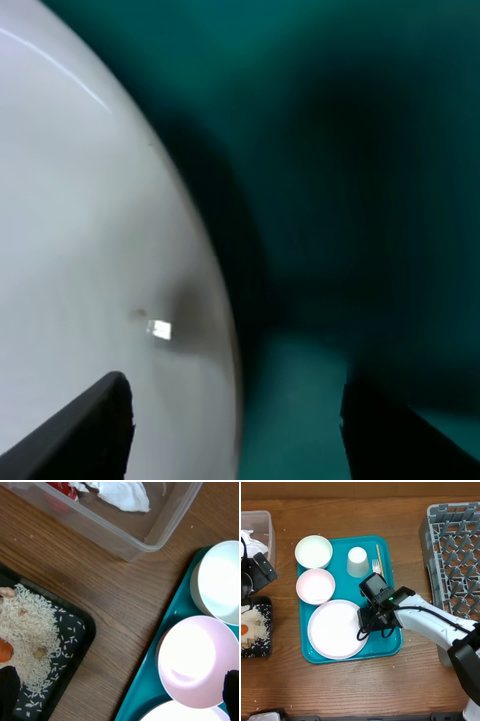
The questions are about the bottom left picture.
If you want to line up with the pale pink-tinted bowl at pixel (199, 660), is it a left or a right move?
Right.
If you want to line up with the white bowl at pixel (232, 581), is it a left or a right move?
Right.
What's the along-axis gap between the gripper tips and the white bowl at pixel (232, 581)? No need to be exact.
10 in.
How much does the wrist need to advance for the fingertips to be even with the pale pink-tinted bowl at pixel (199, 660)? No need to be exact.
7 in.
